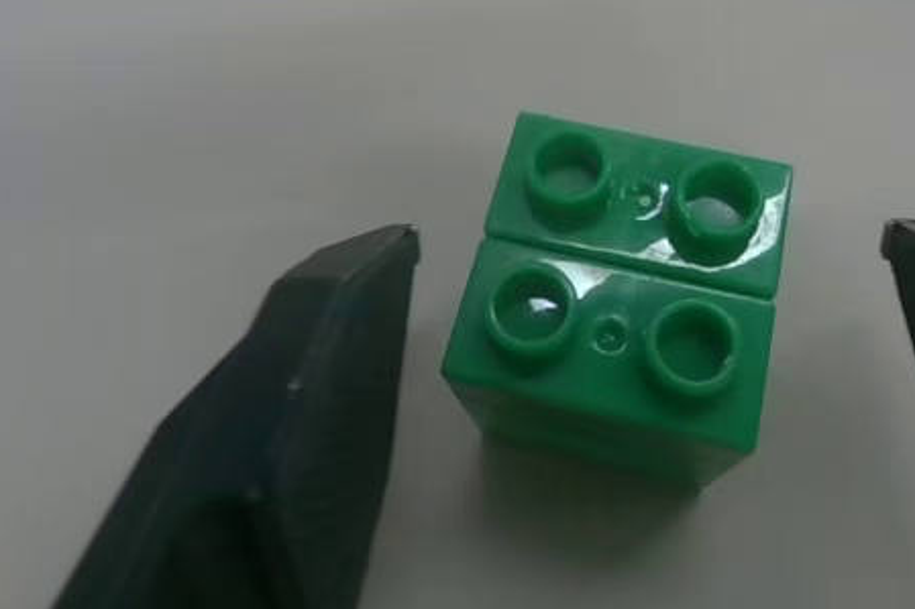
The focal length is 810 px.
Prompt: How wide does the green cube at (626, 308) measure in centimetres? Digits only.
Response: 3.2

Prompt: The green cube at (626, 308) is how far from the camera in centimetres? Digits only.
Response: 8.5

